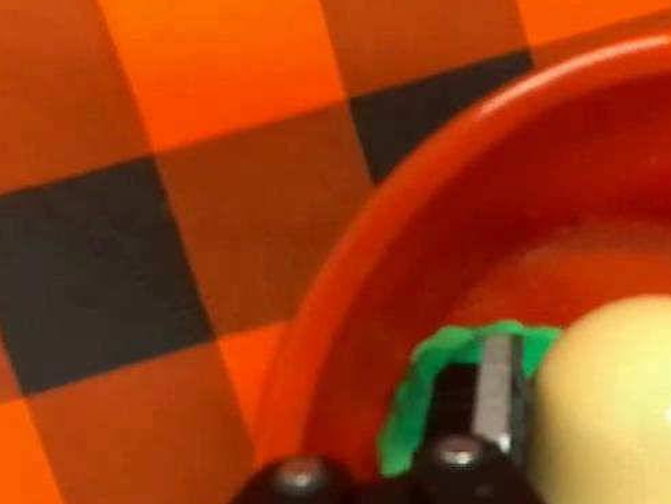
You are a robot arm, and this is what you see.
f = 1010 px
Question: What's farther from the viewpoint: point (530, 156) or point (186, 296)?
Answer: Point (186, 296)

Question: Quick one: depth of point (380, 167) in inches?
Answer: 8.5in

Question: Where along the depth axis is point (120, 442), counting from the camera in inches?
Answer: 8.7in

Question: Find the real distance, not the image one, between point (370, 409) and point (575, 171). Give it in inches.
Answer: 2.4in

